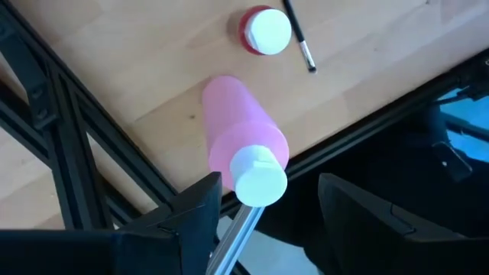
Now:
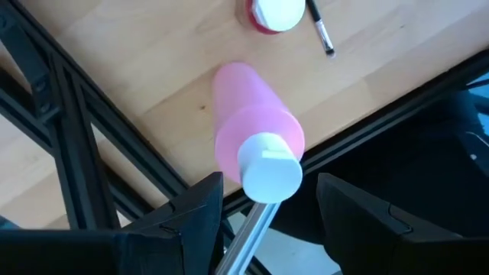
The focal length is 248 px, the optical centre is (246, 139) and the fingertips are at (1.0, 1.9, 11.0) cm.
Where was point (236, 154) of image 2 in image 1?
[229, 163]
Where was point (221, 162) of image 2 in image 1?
[215, 170]
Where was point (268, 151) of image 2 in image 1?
[258, 162]
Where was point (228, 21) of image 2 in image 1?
[220, 38]
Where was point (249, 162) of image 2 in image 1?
[242, 171]
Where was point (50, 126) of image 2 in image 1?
[46, 133]
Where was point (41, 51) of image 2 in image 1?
[39, 60]
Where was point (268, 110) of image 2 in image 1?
[257, 125]
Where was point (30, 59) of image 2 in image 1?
[27, 68]
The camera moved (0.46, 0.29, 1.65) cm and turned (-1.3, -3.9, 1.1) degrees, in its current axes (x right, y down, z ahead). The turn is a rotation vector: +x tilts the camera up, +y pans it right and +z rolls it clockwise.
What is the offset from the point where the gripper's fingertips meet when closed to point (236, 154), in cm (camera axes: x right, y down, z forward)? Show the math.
Match in image 1: (229, 163)
Lens distortion: small
Without the rotation = (229, 163) rotated by (1.3, 3.9, -1.1) degrees = (246, 157)
Disparity in x = 246 - 236 = 10 px
Pixels from centre = 246 - 246 = 0 px
Depth = (focal length * move right - pixels from centre * move ahead) / disparity = (248 * 0.46 - 0 * 1.65) / 10 = (114.08 - 0) / 10 = 114.08 / 10 = 11.4 cm
Right of the camera = (x - centre x) * depth / focal length = (236 - 246) * 11.4 / 248 = -0.5 cm
Down from the camera = (y - centre y) * depth / focal length = (154 - 139) * 11.4 / 248 = 0.7 cm
From the fingertips = (right, down, depth) - fingertips = (-0.5, 0.7, 11.4) - (1.0, 1.9, 11.0) = (-1.5, -1.2, 0.4) cm
Between the fingers? maybe
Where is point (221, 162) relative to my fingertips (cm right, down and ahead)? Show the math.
Match in image 1: (215, 170)
Lens distortion: small, but the point shifts too little to triangulate reliably
Depth by eye: about 12.4 cm
Right of the camera = (x - centre x) * depth / focal length = (221 - 246) * 12.4 / 248 = -1.2 cm
Down from the camera = (y - centre y) * depth / focal length = (162 - 139) * 12.4 / 248 = 1.1 cm
From the fingertips = (right, down, depth) - fingertips = (-1.2, 1.1, 12.4) - (1.0, 1.9, 11.0) = (-2.2, -0.8, 1.4) cm
Between the fingers? no
